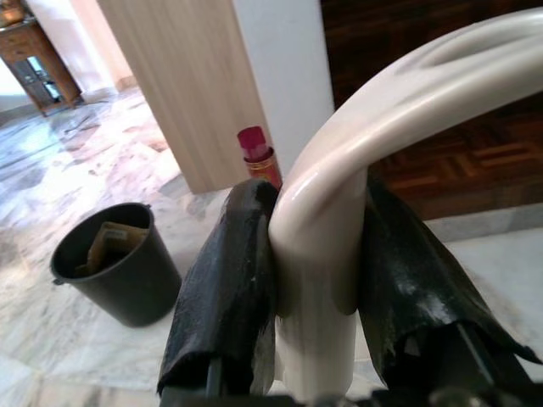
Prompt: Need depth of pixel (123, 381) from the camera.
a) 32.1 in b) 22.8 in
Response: a

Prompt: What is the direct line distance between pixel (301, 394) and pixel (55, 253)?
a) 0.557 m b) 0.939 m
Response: b

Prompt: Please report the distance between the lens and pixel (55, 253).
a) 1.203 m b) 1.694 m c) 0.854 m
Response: c

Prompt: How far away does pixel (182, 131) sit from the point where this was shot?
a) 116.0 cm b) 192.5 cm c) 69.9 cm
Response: a

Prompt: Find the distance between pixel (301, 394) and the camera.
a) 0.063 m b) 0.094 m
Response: b

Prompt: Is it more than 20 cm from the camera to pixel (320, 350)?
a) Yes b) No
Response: b

